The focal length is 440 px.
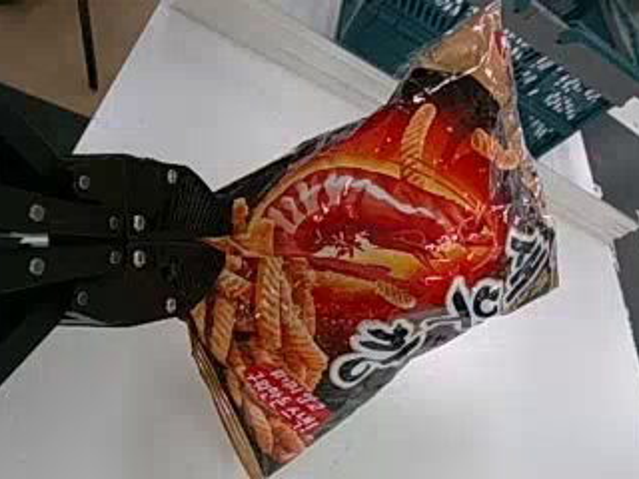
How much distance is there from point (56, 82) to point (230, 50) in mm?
950

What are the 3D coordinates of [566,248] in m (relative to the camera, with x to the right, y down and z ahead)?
(0.301, 0.011, 0.502)

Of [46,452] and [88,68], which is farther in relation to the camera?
[88,68]

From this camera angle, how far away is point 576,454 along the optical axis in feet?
1.219

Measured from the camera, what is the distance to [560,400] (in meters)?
0.391

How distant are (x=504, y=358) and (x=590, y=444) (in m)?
0.119

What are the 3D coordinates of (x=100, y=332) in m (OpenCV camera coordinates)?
(-0.124, 0.053, 0.260)

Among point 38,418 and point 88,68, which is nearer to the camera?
point 38,418

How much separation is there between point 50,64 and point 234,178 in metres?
1.073

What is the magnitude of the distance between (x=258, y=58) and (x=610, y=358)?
1.590 feet

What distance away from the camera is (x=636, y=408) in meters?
0.433

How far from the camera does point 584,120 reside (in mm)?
468

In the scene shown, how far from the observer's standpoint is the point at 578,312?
46.0 cm

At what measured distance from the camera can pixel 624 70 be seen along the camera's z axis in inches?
16.03

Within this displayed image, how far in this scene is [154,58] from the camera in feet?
1.171

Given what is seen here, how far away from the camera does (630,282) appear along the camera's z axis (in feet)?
6.595

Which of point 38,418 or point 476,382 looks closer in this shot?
point 38,418

